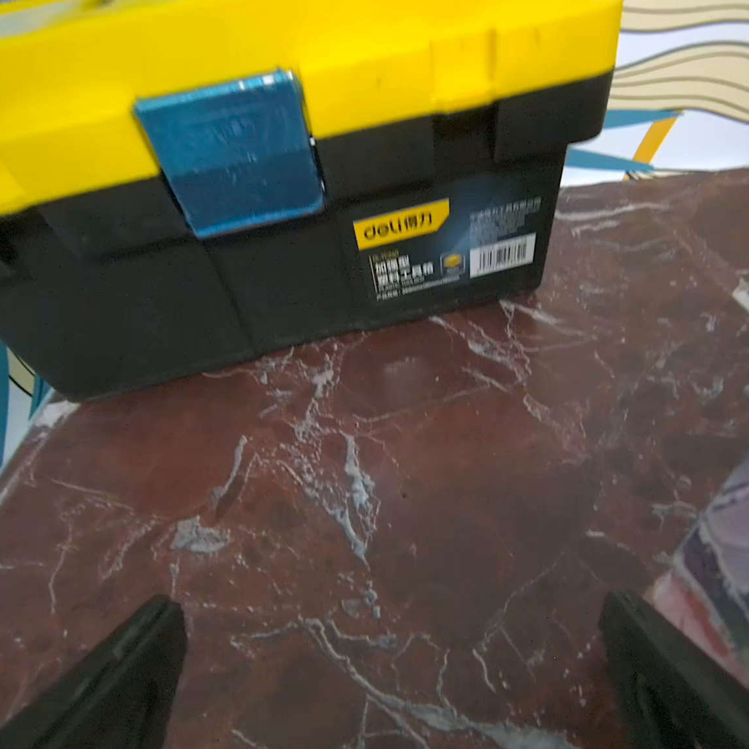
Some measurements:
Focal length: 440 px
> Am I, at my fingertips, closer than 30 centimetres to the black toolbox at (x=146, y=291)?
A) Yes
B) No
A) Yes
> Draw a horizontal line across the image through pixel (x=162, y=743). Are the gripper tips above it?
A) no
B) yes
B) yes
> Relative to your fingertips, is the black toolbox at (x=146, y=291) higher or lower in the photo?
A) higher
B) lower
A) higher
